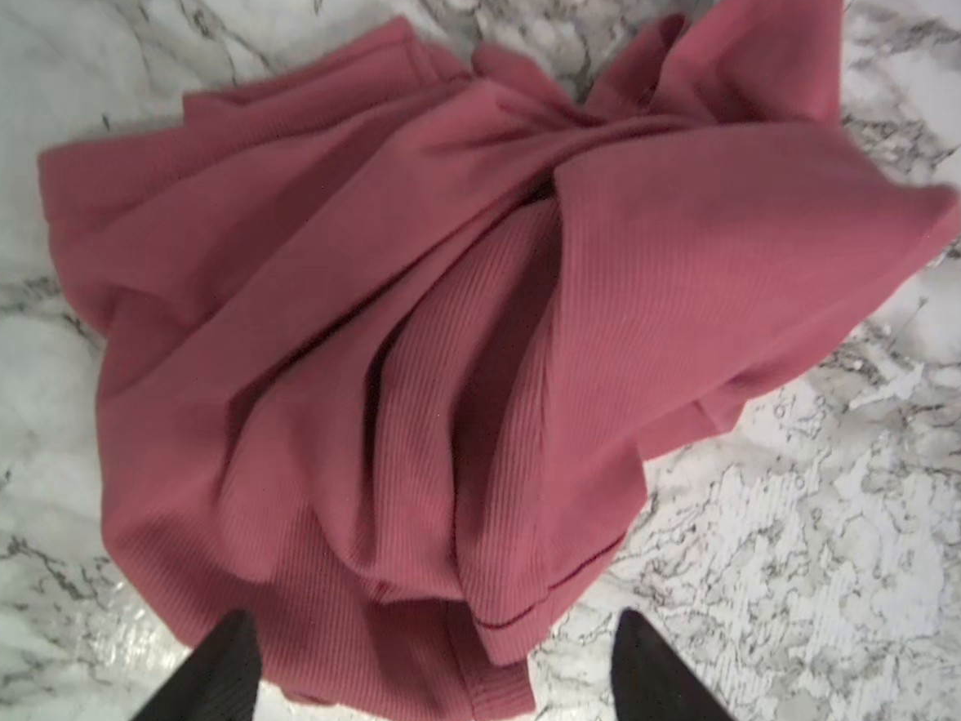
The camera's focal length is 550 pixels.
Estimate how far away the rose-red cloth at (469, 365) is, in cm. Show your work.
Physical span ≈ 22.6 cm
Opposite edges: (99, 433), (895, 287)
Span in the image = √((895 − 99)² + (433 − 287)²) = 809 px
Depth = focal length × physical span ÷ span in the image = 550 × 22.6 ÷ 809 = 15.4 cm
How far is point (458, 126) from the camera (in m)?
0.16
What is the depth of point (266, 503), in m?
0.16
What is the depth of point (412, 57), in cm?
18.4
